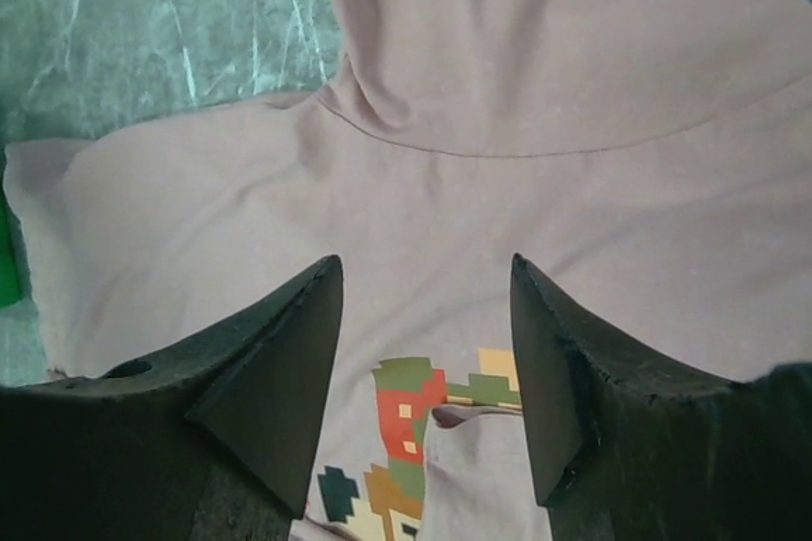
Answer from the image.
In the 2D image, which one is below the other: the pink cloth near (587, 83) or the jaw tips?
the jaw tips
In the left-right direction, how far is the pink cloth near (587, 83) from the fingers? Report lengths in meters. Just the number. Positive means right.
0.064
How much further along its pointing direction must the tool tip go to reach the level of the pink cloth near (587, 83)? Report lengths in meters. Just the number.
0.101
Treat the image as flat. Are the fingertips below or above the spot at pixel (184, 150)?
below
